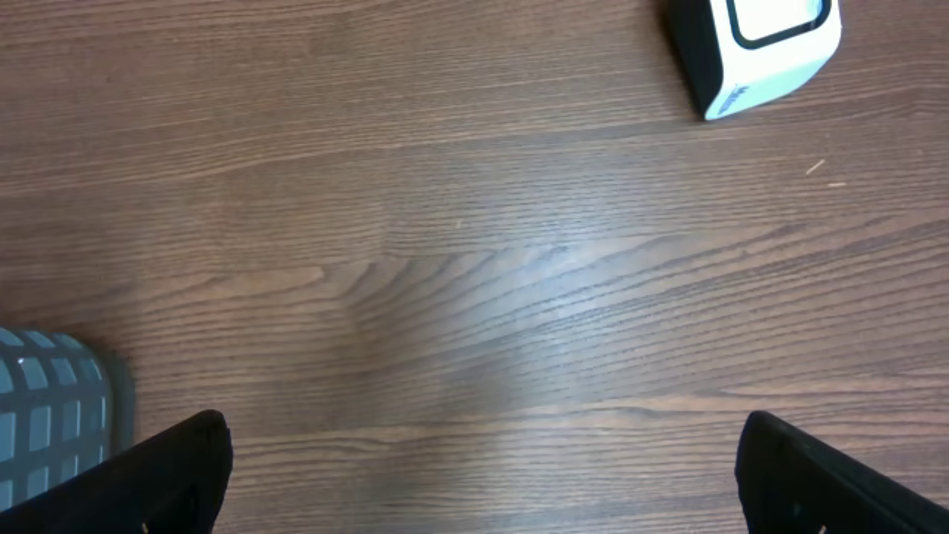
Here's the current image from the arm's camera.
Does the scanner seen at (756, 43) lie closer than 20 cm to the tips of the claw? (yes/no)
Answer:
No
